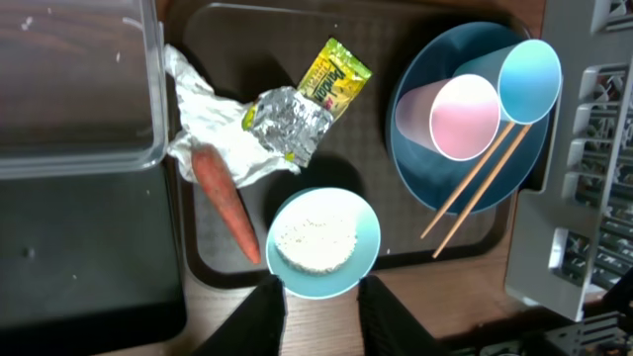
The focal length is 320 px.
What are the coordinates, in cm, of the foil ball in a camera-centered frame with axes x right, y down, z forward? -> -2.9, -5.3, 30.6
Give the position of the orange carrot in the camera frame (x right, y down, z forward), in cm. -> -9.1, 2.2, 30.4
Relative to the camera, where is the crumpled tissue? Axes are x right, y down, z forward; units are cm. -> -9.9, -4.5, 30.0
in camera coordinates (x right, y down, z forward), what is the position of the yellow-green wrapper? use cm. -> 1.7, -10.9, 33.4
